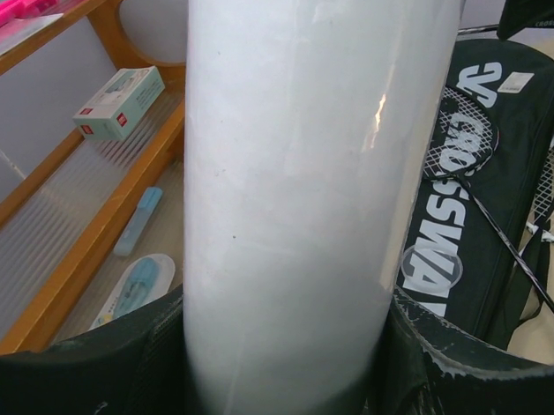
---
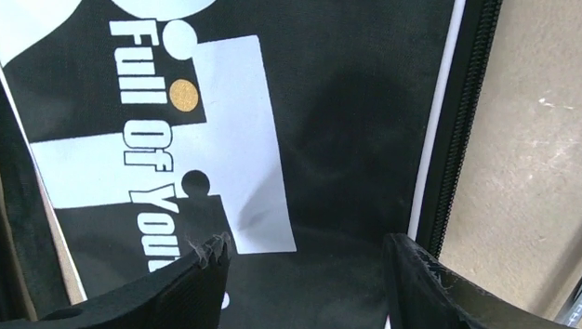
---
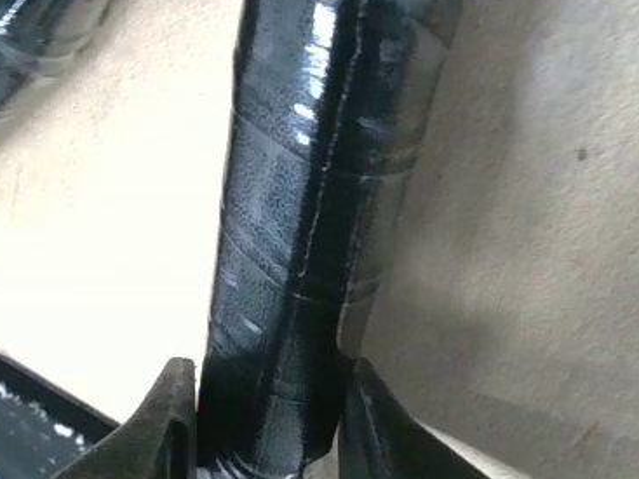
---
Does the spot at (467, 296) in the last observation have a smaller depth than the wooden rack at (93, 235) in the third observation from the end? yes
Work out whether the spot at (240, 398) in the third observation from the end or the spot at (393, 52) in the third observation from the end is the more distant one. the spot at (240, 398) in the third observation from the end
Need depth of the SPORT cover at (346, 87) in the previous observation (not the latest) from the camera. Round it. about 5 inches
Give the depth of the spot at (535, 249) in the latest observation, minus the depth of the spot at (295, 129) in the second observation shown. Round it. -1 inch
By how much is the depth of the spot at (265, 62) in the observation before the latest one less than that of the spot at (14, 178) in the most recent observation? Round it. 2 inches
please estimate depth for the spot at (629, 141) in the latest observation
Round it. about 4 inches
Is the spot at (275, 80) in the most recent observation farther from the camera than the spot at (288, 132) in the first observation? yes
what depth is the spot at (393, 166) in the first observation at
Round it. about 3 inches
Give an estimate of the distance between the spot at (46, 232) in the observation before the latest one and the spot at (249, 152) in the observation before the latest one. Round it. about 5 inches
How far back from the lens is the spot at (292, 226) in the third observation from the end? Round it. about 3 inches
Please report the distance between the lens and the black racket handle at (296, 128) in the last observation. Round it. about 4 inches
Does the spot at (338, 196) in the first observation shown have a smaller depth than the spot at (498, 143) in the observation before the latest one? yes
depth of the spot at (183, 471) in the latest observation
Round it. about 3 inches
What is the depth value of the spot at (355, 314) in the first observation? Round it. about 3 inches
